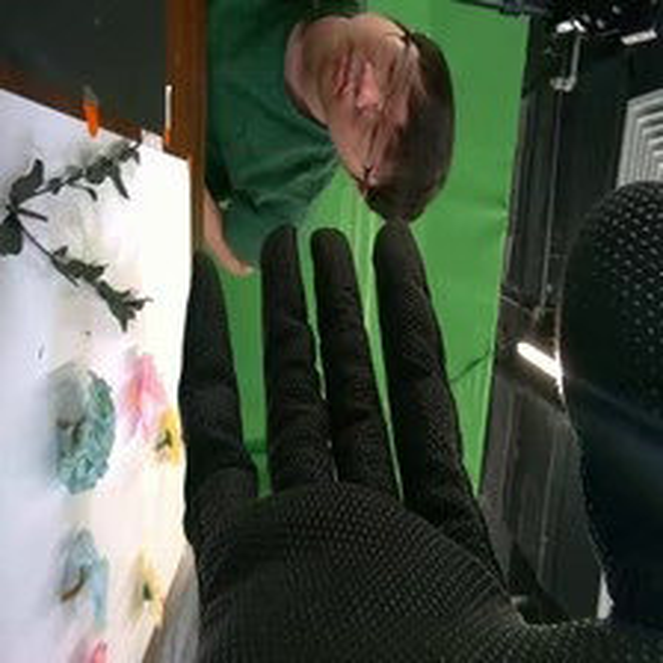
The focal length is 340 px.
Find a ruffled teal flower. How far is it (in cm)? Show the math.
Pixel: (87, 409)
Endpoints: (57, 430), (113, 430)
Apparent size = 113 - 57 = 56 px
Physical size ≈ 3.6 cm
Distance from the camera = focal length × physical size / apparent size = 340 × 3.6 / 56 = 21.9 cm
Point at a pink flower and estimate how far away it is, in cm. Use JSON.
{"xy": [143, 401], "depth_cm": 29.9}
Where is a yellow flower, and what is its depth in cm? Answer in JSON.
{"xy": [170, 442], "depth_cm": 37.3}
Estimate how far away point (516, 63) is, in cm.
137.7
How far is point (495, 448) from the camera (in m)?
2.779
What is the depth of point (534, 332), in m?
2.496
